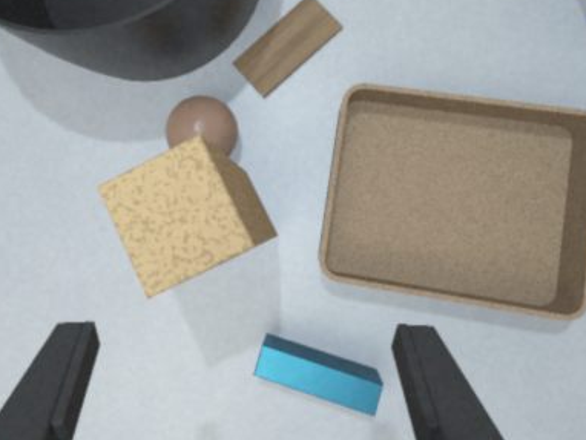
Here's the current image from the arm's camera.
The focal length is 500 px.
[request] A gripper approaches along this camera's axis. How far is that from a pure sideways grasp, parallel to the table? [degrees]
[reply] 88°.
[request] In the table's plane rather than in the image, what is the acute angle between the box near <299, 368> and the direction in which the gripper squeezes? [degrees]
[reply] 16°.
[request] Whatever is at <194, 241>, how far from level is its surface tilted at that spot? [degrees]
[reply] 0°.
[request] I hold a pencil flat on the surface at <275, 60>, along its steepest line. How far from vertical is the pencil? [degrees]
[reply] 90°.
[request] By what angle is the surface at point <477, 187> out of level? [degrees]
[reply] 0°.
